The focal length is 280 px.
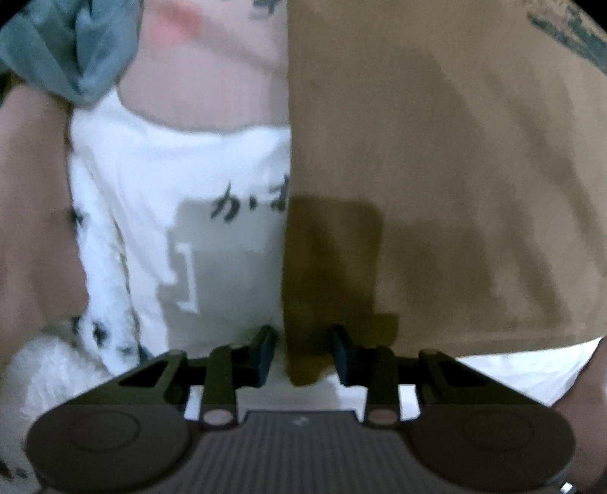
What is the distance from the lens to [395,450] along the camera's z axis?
0.143ft

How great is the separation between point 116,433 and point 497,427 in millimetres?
86

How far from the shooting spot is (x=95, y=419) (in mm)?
44

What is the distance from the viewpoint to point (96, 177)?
0.14 m

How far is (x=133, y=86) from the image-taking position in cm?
14.2

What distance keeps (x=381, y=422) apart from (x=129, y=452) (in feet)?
0.18

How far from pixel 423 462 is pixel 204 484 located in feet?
0.13

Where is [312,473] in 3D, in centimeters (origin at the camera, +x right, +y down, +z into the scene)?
(0.1, 3.9, 3.9)

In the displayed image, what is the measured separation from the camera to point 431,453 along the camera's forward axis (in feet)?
0.14

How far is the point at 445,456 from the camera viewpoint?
0.128 feet

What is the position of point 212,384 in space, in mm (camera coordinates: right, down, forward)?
(-26, 37, 72)

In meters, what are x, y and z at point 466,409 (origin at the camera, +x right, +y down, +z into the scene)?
(0.040, 0.038, 0.053)

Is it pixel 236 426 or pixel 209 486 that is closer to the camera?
pixel 209 486

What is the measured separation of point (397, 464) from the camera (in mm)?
40

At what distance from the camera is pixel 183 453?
41 millimetres

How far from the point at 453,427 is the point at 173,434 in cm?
6.2

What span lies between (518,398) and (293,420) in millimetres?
61

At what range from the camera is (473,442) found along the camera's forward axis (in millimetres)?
41
